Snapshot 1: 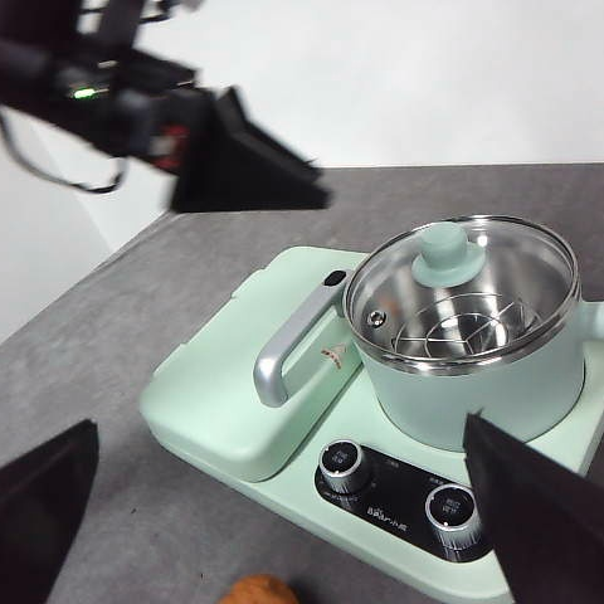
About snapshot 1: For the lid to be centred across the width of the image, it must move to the left.
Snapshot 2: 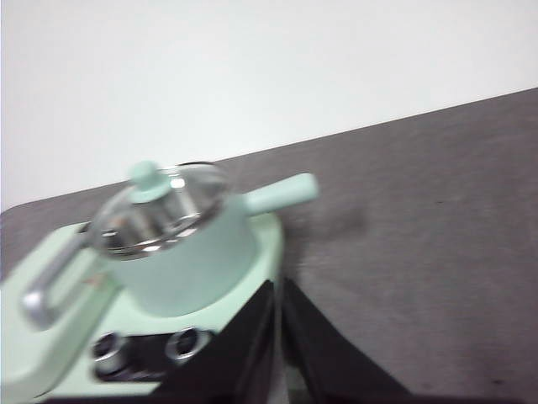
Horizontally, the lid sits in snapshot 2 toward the left.
